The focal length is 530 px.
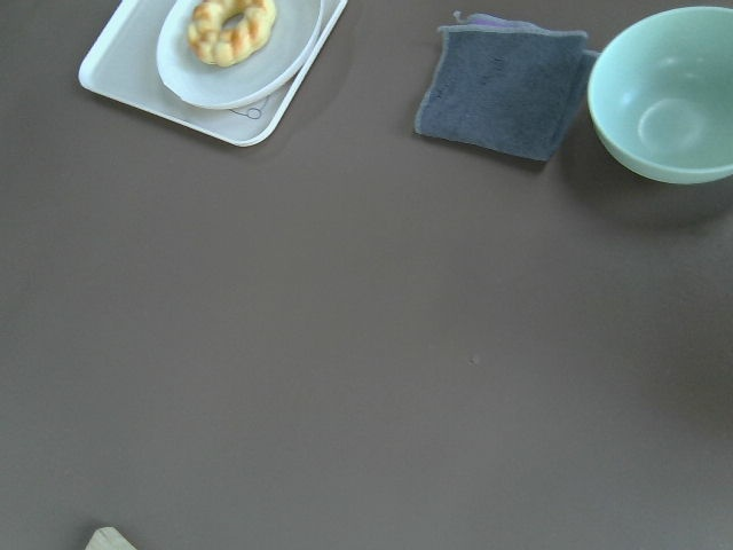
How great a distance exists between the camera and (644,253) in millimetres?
391

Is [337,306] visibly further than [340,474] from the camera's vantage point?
Yes

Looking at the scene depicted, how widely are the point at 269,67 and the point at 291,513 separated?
1.420 feet

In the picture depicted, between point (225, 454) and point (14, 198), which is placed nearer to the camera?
point (225, 454)

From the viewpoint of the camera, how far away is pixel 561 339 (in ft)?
1.281

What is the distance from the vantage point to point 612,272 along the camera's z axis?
39.4 cm

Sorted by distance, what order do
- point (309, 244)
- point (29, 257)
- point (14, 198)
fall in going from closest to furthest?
point (309, 244), point (29, 257), point (14, 198)

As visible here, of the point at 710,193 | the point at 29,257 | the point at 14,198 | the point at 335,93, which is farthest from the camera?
the point at 14,198

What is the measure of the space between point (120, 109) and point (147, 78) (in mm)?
48

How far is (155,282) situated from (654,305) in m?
0.441

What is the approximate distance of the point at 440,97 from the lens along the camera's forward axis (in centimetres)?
47.6

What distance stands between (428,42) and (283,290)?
27.7cm

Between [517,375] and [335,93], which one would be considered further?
[335,93]

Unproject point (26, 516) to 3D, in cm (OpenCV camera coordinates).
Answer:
(-31.5, 22.4, 48.6)

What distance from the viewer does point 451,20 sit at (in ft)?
1.686

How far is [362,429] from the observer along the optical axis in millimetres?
415

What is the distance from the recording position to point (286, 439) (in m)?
0.432

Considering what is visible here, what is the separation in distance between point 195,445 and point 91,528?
0.396 ft

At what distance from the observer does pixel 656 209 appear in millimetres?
398

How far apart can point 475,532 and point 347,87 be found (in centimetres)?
40.9

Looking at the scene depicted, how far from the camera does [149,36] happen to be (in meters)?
0.646

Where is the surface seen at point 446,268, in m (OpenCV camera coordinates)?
(0.064, -0.004, 0.436)

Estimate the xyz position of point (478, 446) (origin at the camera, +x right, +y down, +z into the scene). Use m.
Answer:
(0.080, 0.126, 0.385)
